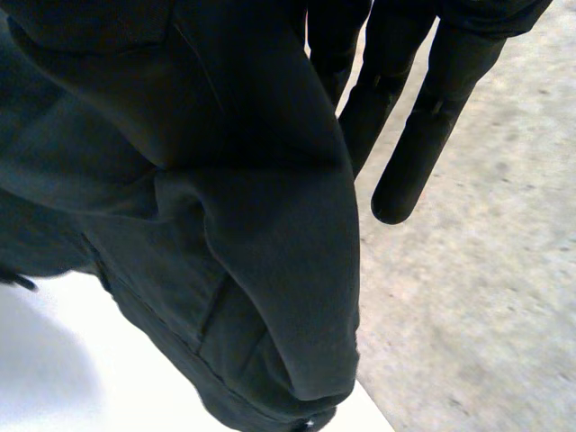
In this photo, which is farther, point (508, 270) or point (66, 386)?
point (508, 270)

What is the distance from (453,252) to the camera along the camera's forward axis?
1.816 feet

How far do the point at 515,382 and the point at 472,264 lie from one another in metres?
0.172

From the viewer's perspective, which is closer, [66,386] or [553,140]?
[66,386]

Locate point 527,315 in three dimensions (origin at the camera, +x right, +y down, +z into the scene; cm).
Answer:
(34.4, 14.5, 49.6)

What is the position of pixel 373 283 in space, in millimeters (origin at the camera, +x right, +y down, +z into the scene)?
(153, 122, 611)

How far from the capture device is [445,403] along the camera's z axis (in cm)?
53.4

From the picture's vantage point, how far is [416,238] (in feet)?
1.917

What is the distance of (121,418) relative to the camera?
28.4 centimetres

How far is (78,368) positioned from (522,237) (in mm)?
568

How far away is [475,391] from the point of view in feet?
1.696

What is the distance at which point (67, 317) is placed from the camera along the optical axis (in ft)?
1.036

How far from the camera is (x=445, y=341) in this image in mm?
544

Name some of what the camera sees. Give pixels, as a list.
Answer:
- garment (224,207)

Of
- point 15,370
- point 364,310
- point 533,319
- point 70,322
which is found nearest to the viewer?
point 15,370

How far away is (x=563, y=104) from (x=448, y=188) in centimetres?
19.1

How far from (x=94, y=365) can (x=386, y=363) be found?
45.2cm

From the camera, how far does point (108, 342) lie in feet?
1.067
